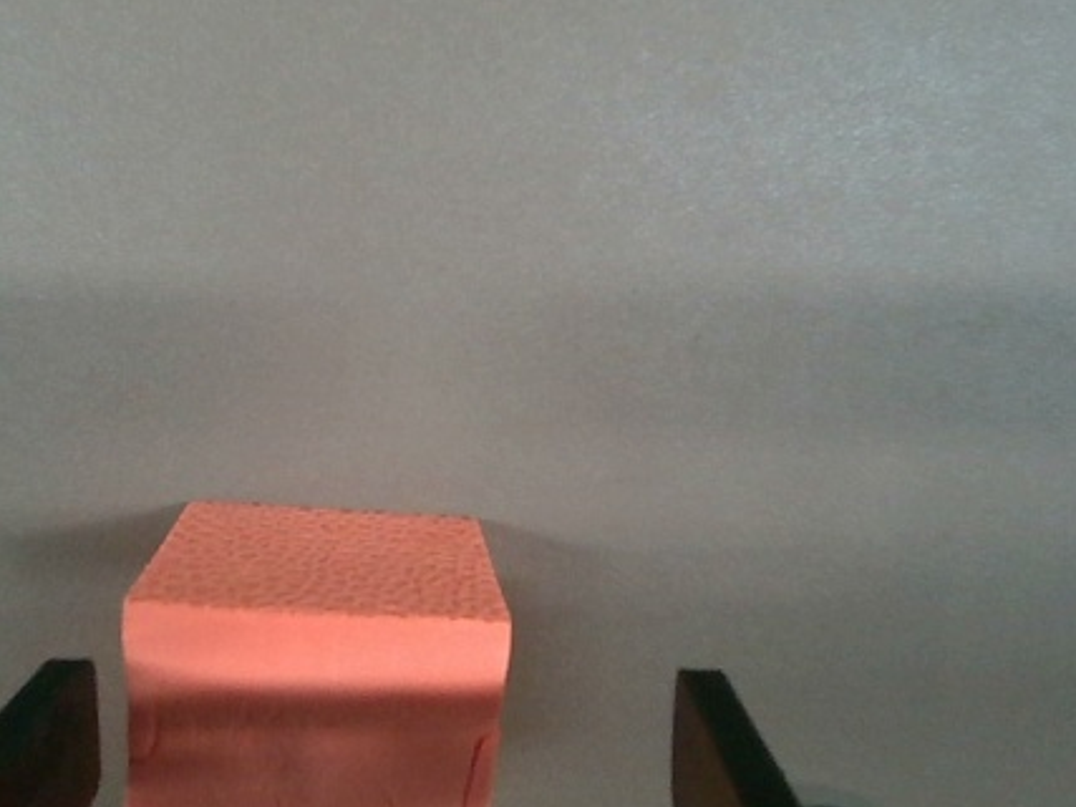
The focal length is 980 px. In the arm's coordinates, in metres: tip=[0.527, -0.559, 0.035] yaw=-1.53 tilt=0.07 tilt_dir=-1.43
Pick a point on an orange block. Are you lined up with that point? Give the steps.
Orange block: at (316, 709)
Where the gripper would land: (387, 723)
Offset right in the image: about -0.011 m
Offset up in the image: about 0.012 m
Image right, in the arm's axes = (cos(yaw), sin(yaw)) = (cos(-1.53), sin(-1.53)) = (0.041, -0.999)
Image up, in the arm's axes = (-sin(yaw), cos(yaw)) = (0.999, 0.041)
Move = offset right * image right + offset up * image up = -0.011 * (0.041, -0.999) + 0.012 * (0.999, 0.041) = (0.012, 0.011) m
Target = tip + move = (0.527, -0.559) + (0.012, 0.011) = (0.539, -0.548) m
Distance to move = sqrt(0.012^2 + 0.011^2) = 0.016 m
Lined up (within 0.02 m)? 0.016 < 0.02, so yes
